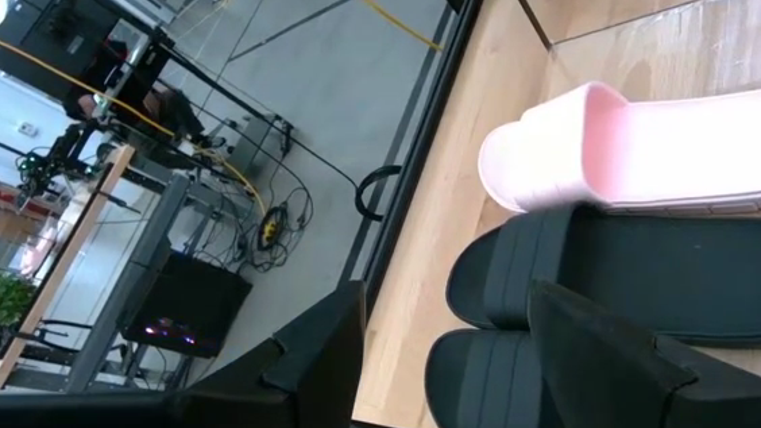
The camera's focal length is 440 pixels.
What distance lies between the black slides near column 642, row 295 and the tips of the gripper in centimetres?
21.8 centimetres
